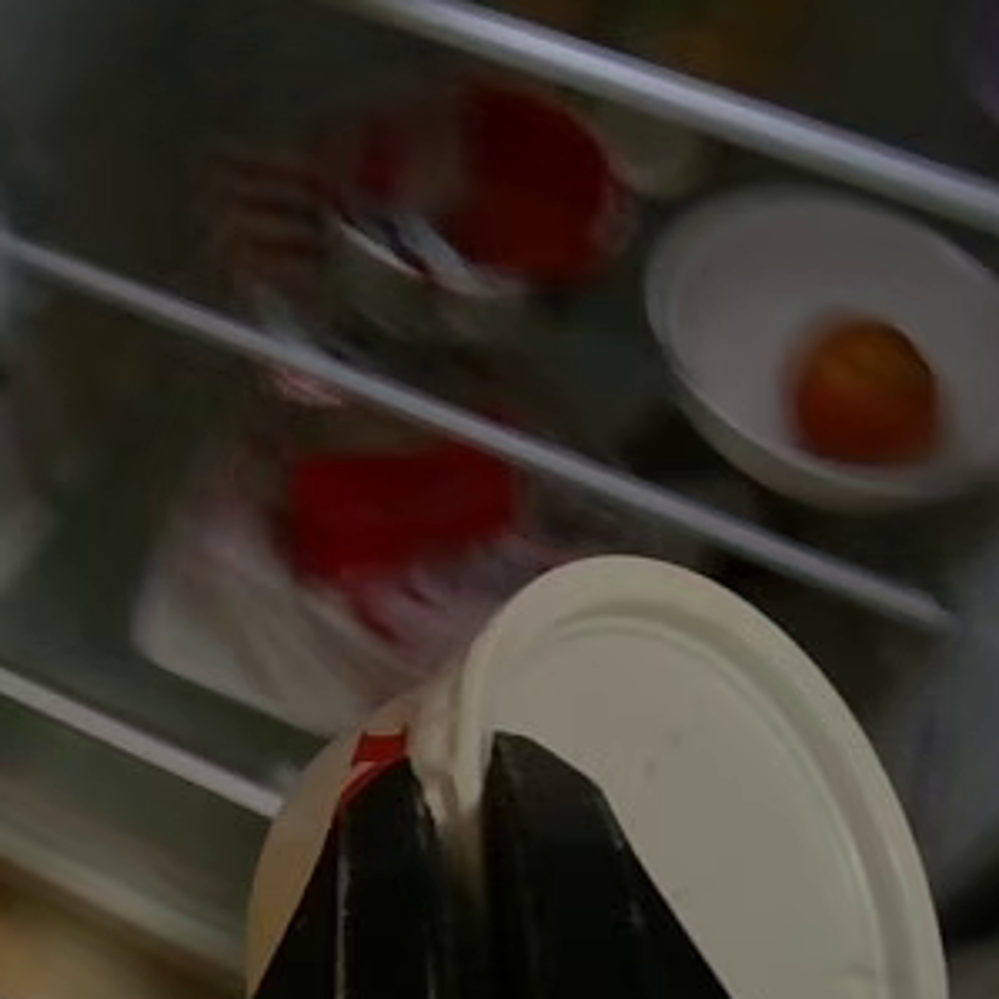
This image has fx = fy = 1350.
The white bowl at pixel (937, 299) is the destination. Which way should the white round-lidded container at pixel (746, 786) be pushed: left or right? right
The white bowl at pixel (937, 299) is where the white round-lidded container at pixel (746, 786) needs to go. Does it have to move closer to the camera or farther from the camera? farther
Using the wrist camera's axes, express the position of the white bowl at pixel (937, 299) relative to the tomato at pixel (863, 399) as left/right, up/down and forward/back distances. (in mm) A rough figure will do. right by 41 mm; up by 44 mm; forward by 28 mm
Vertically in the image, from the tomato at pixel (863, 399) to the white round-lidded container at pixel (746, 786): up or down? down
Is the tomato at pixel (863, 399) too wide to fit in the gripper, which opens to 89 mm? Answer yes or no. no
